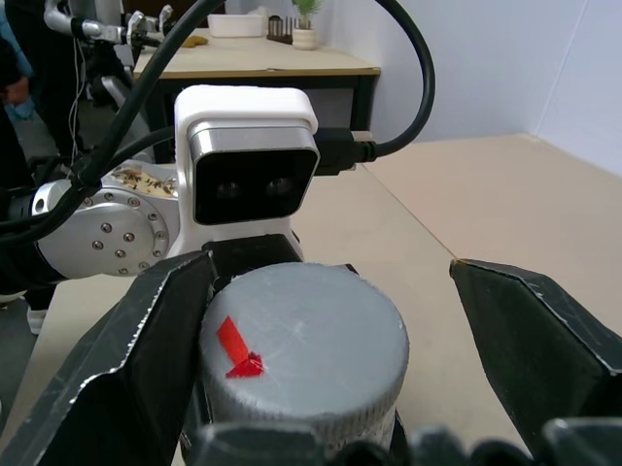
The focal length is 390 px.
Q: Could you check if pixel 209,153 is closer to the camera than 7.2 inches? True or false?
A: true
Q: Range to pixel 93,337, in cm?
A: 6.1 centimeters
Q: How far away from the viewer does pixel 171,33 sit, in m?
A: 0.123 meters
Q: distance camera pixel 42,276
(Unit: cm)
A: 22.4 centimeters
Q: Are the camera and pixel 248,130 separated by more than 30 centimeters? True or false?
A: false
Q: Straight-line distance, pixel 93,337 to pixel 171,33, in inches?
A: 4.0 inches
